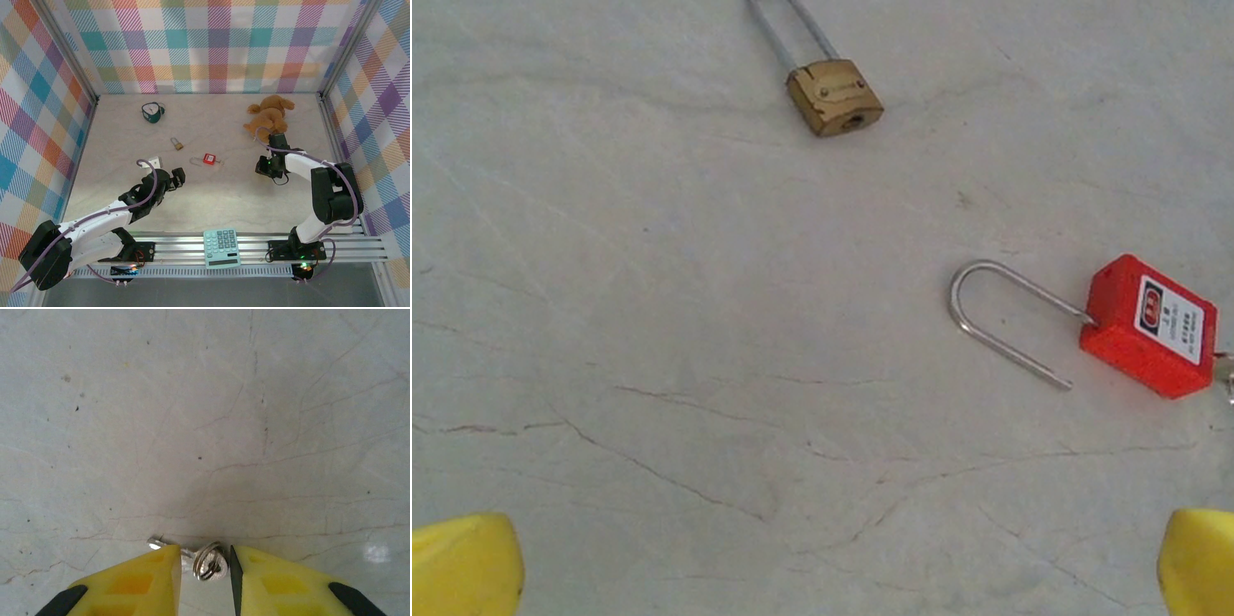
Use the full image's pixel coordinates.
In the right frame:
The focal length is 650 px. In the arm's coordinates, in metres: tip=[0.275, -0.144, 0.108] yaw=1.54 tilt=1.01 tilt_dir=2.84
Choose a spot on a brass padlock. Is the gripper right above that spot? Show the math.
Brass padlock: pixel (834, 91)
Going straight down, the gripper lands at: (699, 597)
Offset right in the picture ≈ 0.030 m
Offset up in the picture ≈ 0.172 m
Picture right, in the arm's axes = (cos(yaw), sin(yaw)) = (cos(1.54), sin(1.54)) = (0.031, 1.000)
Picture up, in the arm's axes = (-sin(yaw), cos(yaw)) = (-1.000, 0.031)
Move = offset right × picture right + offset up × picture up = 0.030 × (0.031, 1.000) + 0.172 × (-1.000, 0.031) = (-0.171, 0.035) m
Goal = tip + move = (0.275, -0.144) + (-0.171, 0.035) = (0.104, -0.109) m
Distance to move = √((-0.171)² + 0.035²) = 0.175 m
Lined up (within 0.02 m)? 0.175 ≥ 0.02, so no
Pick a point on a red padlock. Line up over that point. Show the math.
Red padlock: pixel (1148, 326)
Going straight down, the gripper lands at: (699, 597)
Offset right in the picture ≈ 0.152 m
Offset up in the picture ≈ 0.094 m
Picture right, in the arm's axes = (cos(yaw), sin(yaw)) = (cos(1.54), sin(1.54)) = (0.031, 1.000)
Picture up, in the arm's axes = (-sin(yaw), cos(yaw)) = (-1.000, 0.031)
Move = offset right × picture right + offset up × picture up = 0.152 × (0.031, 1.000) + 0.094 × (-1.000, 0.031) = (-0.089, 0.155) m
Goal = tip + move = (0.275, -0.144) + (-0.089, 0.155) = (0.186, 0.011) m
Distance to move = √((-0.089)² + 0.155²) = 0.179 m
Lined up already (within 0.02 m)? 0.179 ≥ 0.02, so no
